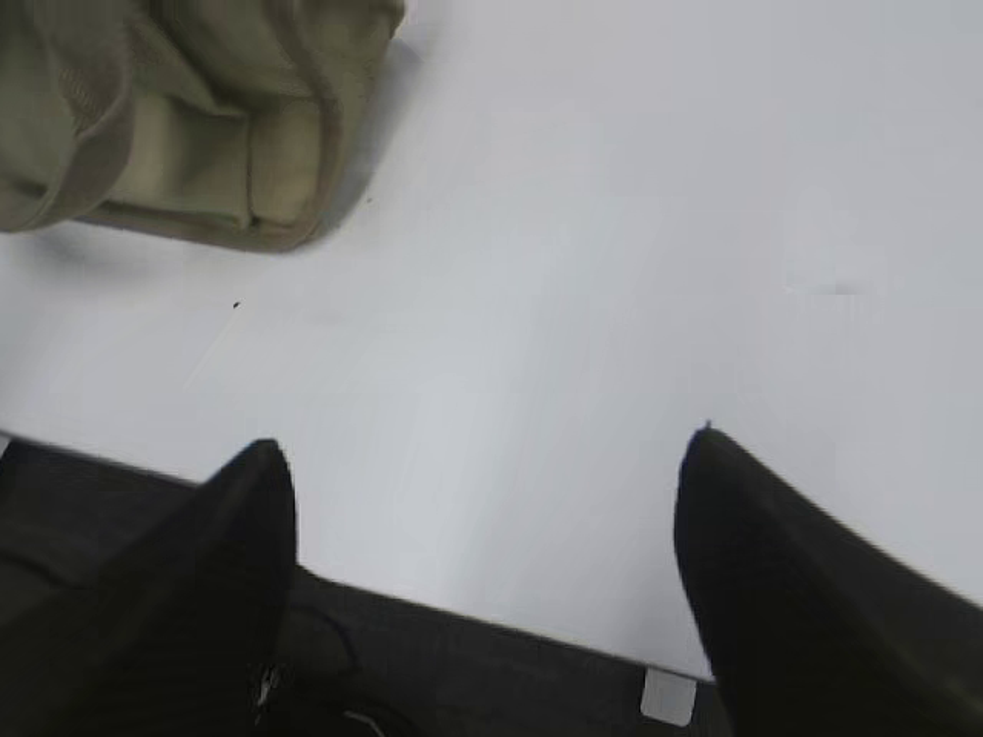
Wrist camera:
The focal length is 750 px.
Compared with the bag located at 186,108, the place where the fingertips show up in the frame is lower.
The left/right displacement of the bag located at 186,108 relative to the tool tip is 11 centimetres to the left.
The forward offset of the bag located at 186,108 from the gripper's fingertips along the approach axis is 21 centimetres.
